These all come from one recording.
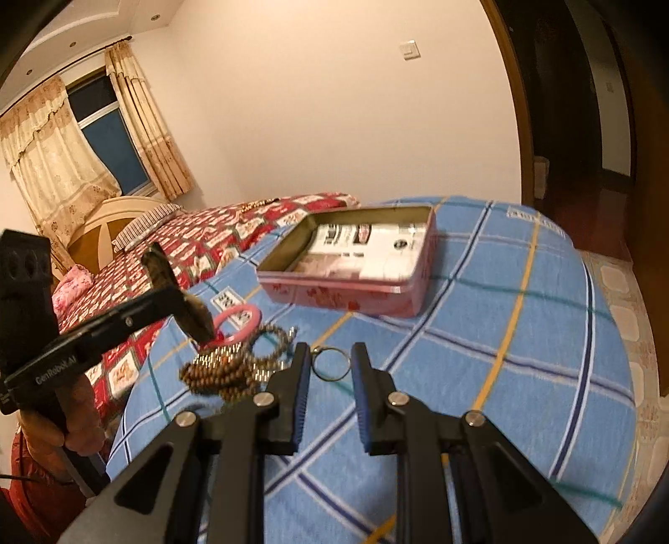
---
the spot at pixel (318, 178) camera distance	167.1 cm
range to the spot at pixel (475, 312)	20.3 cm
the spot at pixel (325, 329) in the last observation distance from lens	26.0 cm
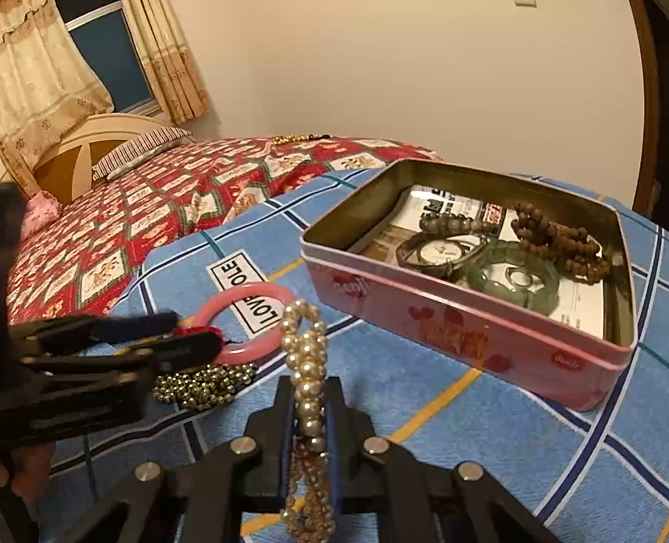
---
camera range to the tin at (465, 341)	14.2 cm
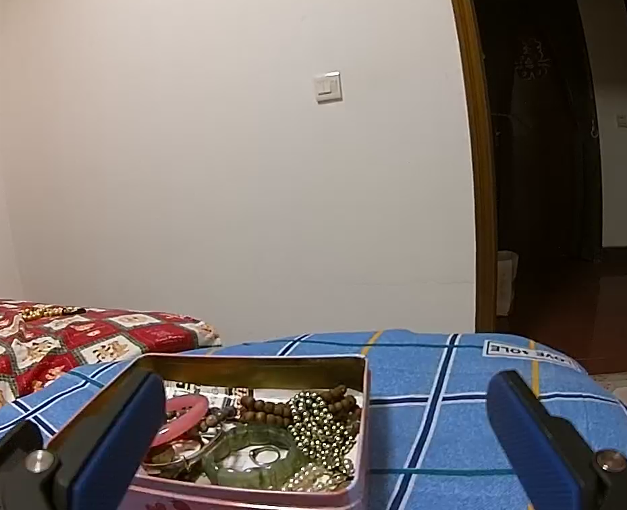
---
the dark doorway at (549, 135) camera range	241.1 cm
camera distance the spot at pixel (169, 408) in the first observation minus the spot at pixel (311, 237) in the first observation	-18.2 cm
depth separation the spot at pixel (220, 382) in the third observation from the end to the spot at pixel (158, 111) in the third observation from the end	131.4 cm
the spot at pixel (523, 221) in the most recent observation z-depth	260.5 cm
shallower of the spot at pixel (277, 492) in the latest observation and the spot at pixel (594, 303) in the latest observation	the spot at pixel (277, 492) in the latest observation
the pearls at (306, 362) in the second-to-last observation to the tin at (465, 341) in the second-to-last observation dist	8.4 cm
